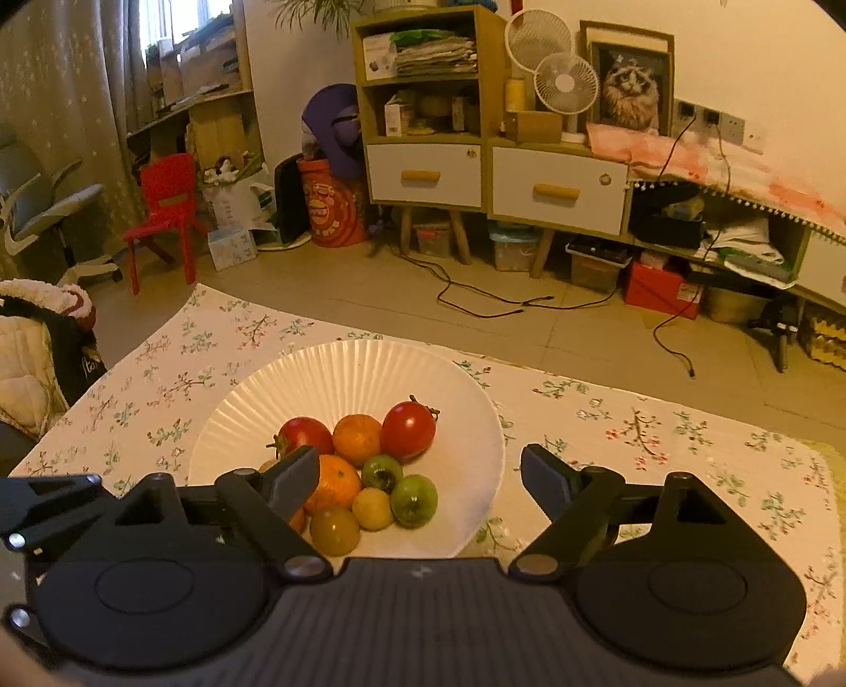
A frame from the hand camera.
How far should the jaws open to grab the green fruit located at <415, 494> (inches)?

Just about 1.0 in.

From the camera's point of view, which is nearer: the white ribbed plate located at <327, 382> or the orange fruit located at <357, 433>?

The orange fruit is in front.

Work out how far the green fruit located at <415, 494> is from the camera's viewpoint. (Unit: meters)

0.206 m or so.

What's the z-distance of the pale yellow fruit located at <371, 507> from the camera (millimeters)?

The camera is 214 mm from the pale yellow fruit located at <371, 507>.

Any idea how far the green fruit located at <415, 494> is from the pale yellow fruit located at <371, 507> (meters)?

Around 0.029 m, point to point.

